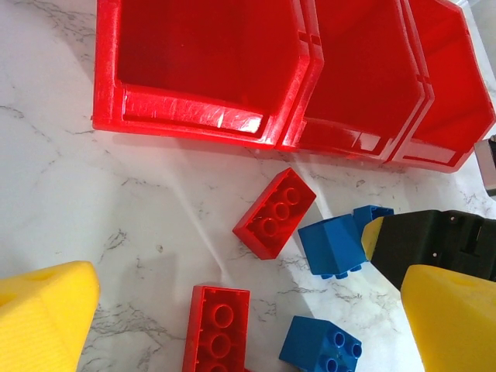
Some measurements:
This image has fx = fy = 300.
Would a rightward swipe starting at the blue brick at (364, 215), as seen by the camera, head toward the red lego at (269, 222)?
no
Pulling a string tight with the red lego at (269, 222) as the anchor and the blue brick at (364, 215) as the far end, which way does it stretch in the image, left or right?
right
With scissors working up from the picture's bottom, which of the red lego at (269, 222) or the blue lego at (318, 346) do they reach first?
the blue lego
